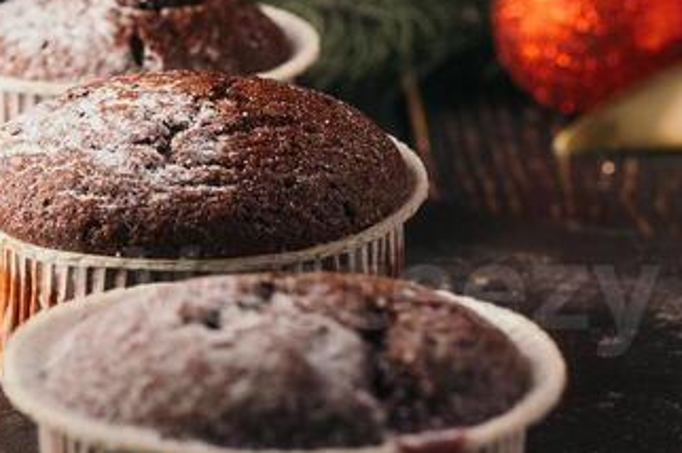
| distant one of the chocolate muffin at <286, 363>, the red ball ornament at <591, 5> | the red ball ornament |
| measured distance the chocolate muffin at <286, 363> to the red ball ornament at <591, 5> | 0.241 m |
